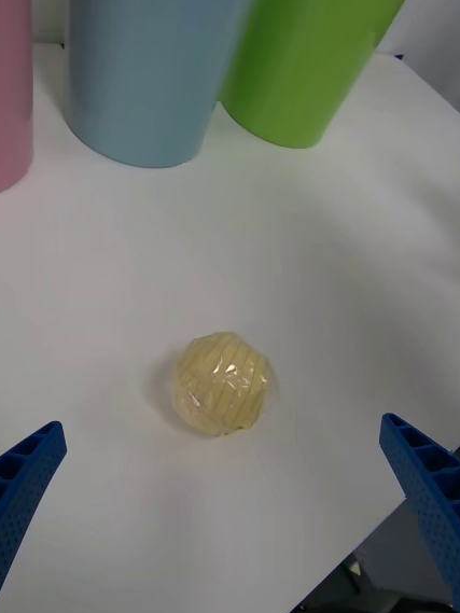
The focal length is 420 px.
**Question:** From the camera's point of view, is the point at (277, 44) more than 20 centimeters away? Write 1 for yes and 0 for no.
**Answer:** 1

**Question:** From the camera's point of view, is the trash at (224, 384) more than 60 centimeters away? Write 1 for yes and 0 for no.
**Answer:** 0

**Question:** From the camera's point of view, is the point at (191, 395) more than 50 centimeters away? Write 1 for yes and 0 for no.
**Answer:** 0

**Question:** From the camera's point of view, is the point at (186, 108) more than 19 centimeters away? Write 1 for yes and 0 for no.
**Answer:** 1

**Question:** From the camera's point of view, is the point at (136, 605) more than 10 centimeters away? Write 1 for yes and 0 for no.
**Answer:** 1

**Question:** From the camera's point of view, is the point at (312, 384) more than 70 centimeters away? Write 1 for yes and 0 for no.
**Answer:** 0

